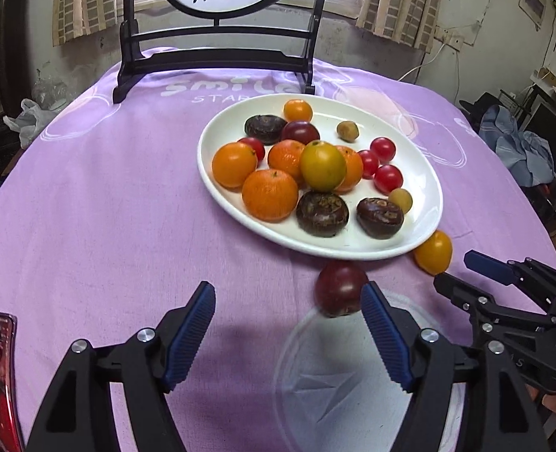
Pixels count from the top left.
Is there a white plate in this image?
yes

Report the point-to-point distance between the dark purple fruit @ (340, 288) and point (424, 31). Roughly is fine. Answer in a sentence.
I'd say 1064 mm.

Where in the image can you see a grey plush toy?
This image doesn't seem to have a grey plush toy in it.

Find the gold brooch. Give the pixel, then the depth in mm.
This photo doesn't show any gold brooch.

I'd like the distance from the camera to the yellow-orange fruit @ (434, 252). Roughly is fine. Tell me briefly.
182 mm from the camera.

